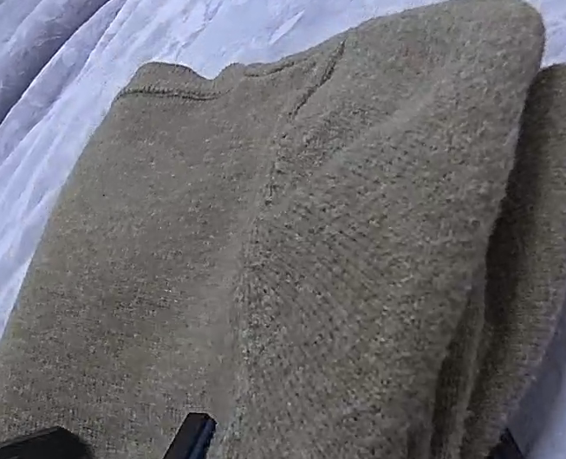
distance between the surface at (42, 448) and the surface at (23, 292) ... 71 mm.
distance between the surface at (17, 448) and the surface at (165, 183) ... 106 mm.
distance between the surface at (495, 209) and the surface at (164, 144) ... 147 mm.
the surface at (307, 401) depth (from camera) ... 86 mm.
the surface at (495, 209) depth from viewpoint ... 98 mm.
